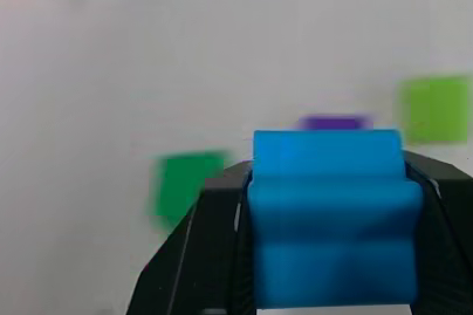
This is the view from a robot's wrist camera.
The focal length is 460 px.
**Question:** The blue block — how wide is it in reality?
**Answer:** 2.8cm

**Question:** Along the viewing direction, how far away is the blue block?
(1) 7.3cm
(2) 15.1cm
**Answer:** (1)

